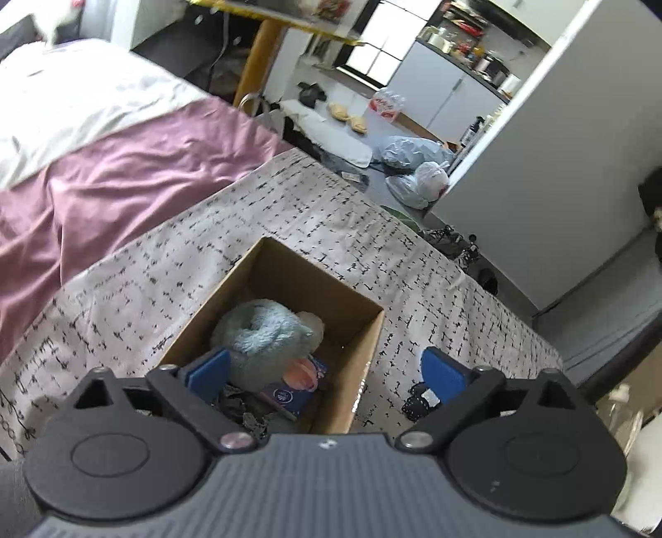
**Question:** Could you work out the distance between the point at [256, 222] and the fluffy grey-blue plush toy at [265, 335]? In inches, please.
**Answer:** Approximately 10.0 inches.

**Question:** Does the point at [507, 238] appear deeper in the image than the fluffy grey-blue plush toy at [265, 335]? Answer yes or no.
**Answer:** Yes

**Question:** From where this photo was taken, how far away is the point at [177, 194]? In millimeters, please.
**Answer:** The camera is 415 millimeters from the point at [177, 194].

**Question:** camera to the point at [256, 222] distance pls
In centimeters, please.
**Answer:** Its depth is about 46.2 centimeters.

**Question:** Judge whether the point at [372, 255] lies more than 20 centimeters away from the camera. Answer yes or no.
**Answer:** Yes

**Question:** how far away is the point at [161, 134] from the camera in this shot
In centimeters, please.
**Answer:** That's 47.9 centimeters.

